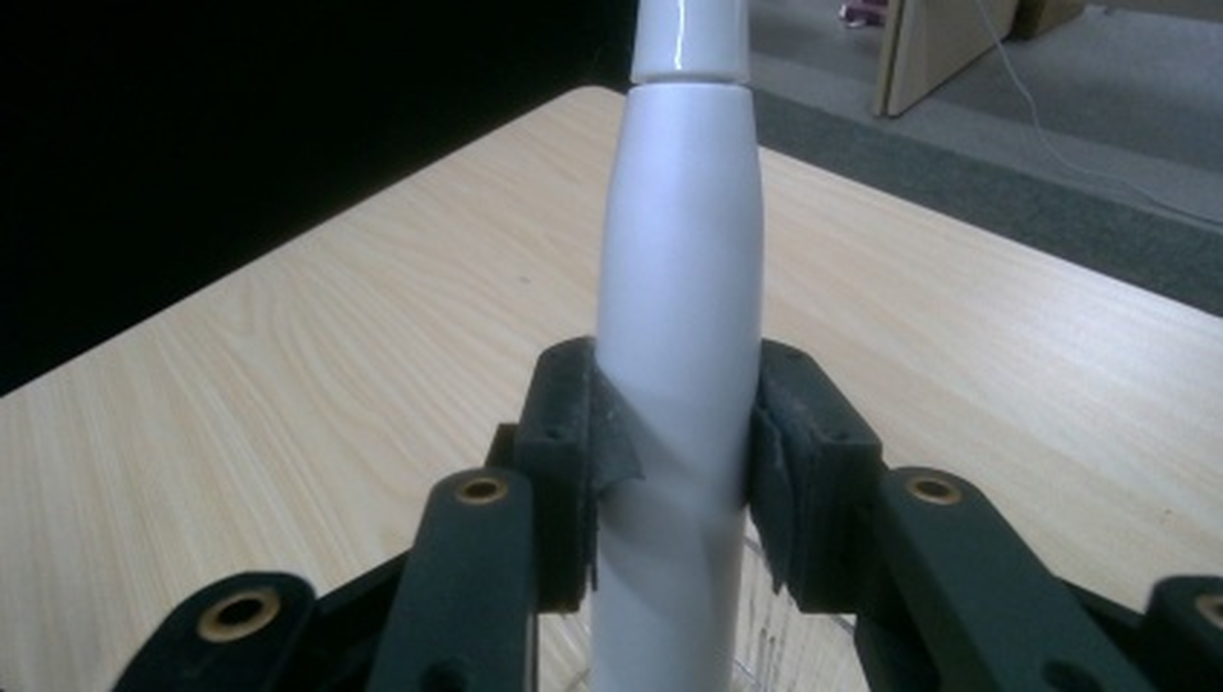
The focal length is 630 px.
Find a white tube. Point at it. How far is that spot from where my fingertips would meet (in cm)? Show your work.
Where the fingertips would meet: pixel (659, 382), depth: about 11.2 cm
White tube: pixel (676, 353), depth: about 8.4 cm
Forward = object depth - fingertip depth = 8.4 - 11.2 = -2.8 cm
Right of the fingertips: about 0.0 cm
Down from the fingertips: about -0.6 cm
Distance = sqrt(forward^2 + right^2 + down^2) = sqrt((-2.8)^2 + 0.0^2 + (-0.6)^2) = 2.9 cm
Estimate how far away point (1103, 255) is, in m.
1.18
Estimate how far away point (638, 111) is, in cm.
8.5
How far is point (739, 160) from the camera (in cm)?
8.3
